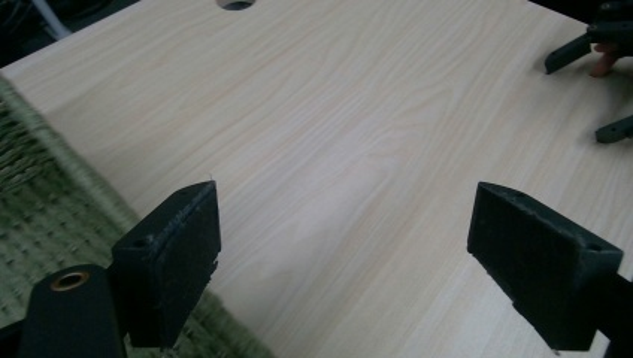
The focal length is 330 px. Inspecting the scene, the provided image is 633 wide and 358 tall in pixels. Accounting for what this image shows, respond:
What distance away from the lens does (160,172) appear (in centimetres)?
27.4

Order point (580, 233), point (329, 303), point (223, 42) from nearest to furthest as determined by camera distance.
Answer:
1. point (580, 233)
2. point (329, 303)
3. point (223, 42)

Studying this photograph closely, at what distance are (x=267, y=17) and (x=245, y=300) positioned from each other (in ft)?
1.05

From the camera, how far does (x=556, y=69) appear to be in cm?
33.7

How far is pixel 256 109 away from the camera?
31.0 cm

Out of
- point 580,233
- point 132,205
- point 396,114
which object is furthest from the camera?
point 396,114

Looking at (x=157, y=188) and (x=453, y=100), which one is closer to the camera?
(x=157, y=188)

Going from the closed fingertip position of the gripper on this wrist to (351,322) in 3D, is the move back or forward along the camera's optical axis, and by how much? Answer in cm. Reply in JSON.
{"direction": "forward", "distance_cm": 10.4}

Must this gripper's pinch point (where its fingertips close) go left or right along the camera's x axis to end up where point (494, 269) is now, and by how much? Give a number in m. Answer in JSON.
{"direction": "right", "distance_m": 0.038}

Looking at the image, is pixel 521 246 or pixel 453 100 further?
pixel 453 100

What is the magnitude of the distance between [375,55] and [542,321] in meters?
0.33

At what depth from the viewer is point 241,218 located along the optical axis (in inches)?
9.98

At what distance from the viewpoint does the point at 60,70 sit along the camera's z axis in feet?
1.09

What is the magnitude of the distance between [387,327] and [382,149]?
0.14 m

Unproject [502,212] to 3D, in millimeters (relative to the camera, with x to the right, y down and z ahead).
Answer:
(48, 9, 83)

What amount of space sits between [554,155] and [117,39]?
18.22 inches

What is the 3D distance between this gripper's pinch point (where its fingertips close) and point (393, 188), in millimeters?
164

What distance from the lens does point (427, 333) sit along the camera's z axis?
215 mm

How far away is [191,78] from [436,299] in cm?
30.1

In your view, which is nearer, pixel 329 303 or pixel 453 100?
pixel 329 303

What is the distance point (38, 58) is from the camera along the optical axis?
0.34m

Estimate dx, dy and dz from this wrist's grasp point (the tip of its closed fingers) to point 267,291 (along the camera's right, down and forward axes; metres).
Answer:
(-0.044, 0.071, 0.113)

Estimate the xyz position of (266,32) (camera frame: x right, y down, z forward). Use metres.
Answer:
(-0.057, -0.169, 0.370)

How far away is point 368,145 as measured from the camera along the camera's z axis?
0.953 feet

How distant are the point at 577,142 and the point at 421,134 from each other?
0.14m

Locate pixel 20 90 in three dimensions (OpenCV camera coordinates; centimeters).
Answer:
(-29.3, -8.8, 31.9)

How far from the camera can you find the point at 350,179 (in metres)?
0.27
